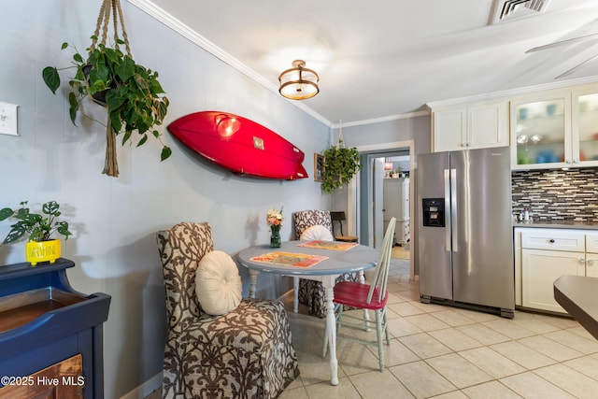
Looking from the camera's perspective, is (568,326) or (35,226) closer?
(35,226)

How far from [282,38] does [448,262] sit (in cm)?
285

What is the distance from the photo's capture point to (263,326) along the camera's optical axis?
1.50 metres

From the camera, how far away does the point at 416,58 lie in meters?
2.40

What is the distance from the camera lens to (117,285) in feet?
5.01

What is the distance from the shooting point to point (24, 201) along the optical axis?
1185 millimetres

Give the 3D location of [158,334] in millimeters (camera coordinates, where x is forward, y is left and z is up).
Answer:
(1735, 922, -889)

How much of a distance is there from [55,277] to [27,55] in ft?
3.33

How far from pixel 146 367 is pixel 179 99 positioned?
180 cm

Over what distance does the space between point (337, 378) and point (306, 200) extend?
2.24 meters

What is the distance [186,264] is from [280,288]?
5.76ft

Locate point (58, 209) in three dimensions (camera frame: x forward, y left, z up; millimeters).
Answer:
(1301, 1183, -51)

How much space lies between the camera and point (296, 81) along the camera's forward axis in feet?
7.12

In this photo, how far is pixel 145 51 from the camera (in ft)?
5.56

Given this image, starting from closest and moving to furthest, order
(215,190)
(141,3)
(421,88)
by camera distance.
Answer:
(141,3) → (215,190) → (421,88)

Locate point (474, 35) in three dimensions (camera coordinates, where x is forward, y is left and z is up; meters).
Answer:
(2.06, -1.37, 1.28)

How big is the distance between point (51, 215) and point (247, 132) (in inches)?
61.5

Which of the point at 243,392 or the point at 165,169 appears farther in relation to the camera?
the point at 165,169

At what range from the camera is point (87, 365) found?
37.7 inches

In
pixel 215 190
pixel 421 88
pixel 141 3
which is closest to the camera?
pixel 141 3

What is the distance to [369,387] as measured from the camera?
1.74m

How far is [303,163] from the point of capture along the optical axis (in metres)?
3.63

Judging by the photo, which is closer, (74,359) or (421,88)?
(74,359)
